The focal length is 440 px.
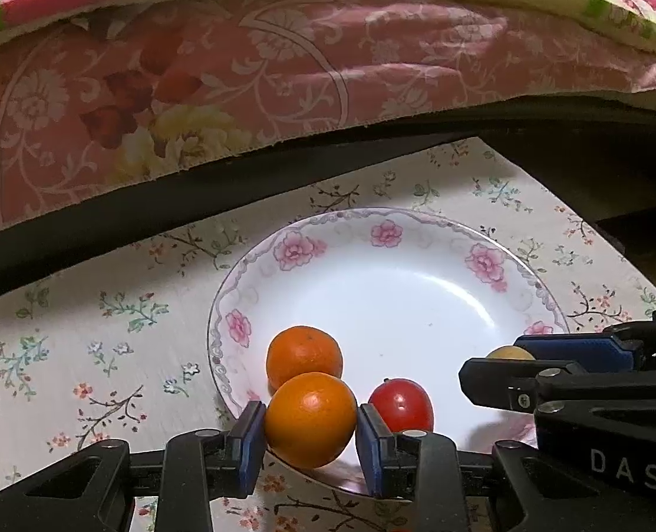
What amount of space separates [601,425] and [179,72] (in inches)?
11.18

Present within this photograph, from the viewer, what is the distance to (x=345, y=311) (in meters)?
0.250

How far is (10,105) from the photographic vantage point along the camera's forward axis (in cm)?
21.5

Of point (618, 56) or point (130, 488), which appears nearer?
point (130, 488)

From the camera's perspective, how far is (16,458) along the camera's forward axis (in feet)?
0.562

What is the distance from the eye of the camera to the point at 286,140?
0.983 feet

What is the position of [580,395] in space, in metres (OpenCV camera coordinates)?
(0.068, 0.033, 0.100)

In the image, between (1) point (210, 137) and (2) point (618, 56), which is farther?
(2) point (618, 56)

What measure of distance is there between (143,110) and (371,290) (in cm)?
18.5

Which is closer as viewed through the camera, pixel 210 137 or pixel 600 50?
pixel 210 137

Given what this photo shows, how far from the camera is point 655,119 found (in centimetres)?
49.8

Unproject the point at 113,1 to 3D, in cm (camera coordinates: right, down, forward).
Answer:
(-12.8, -16.7, 21.1)

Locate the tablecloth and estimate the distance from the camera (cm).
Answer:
(22, 362), 21.9 cm

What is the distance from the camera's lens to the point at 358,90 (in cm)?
30.1

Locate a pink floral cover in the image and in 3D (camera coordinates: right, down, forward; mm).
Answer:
(258, 62), at (-46, -139, 273)

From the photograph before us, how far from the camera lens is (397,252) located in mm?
279

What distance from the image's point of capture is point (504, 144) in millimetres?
390

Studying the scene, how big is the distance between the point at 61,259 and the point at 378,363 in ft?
0.754

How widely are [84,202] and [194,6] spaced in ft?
0.498

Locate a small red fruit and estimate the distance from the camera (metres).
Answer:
[402,404], 0.176 metres

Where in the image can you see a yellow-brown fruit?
[510,353]
